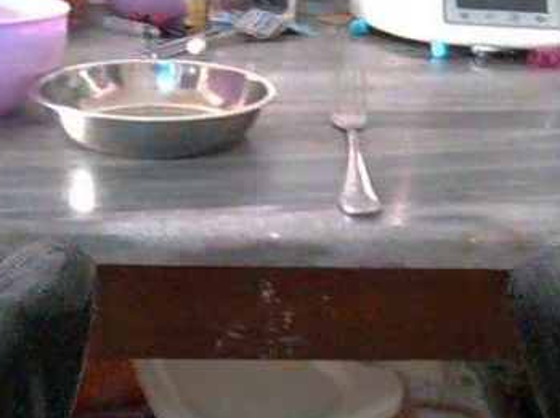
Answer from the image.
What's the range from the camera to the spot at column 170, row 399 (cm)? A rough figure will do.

78 cm

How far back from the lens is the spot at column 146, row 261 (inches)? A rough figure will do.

11 in

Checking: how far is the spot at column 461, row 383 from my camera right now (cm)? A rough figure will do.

88 cm

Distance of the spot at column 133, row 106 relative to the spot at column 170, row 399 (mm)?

482 mm

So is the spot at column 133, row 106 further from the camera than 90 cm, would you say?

No

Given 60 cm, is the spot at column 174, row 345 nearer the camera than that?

Yes

